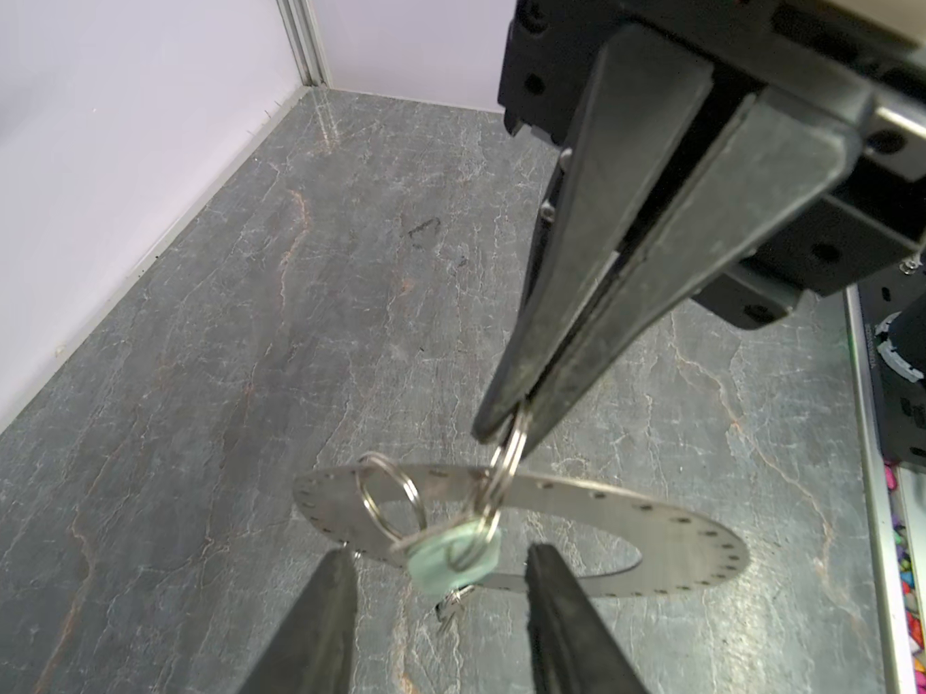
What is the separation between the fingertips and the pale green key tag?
1.0 centimeters

